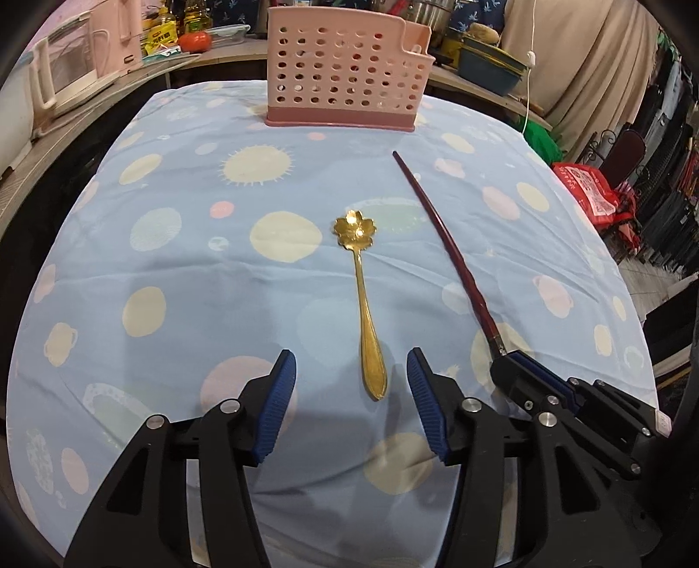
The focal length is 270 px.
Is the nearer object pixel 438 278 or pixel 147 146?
pixel 438 278

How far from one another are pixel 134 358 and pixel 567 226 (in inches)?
17.16

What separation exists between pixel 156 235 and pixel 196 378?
0.375 feet

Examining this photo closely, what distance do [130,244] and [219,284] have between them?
9.2 centimetres

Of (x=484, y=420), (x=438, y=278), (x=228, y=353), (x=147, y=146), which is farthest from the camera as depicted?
(x=147, y=146)

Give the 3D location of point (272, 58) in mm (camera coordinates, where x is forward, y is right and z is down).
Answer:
(197, -79, -232)

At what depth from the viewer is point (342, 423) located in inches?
4.63

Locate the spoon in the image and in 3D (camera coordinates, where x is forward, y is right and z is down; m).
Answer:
(365, 306), at (0.154, 0.009, 0.013)

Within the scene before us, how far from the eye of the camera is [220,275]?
151 millimetres

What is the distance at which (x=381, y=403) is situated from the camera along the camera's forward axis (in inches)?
4.93

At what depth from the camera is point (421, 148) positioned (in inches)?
10.66

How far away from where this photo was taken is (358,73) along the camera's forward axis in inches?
8.72

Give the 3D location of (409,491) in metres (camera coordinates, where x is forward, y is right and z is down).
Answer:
(0.101, 0.029, 0.102)

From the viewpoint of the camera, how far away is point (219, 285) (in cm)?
14.7

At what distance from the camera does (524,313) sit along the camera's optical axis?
16.8 centimetres

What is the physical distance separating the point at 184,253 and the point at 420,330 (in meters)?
0.159

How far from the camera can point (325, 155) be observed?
0.768 ft

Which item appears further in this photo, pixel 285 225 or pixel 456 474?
pixel 285 225
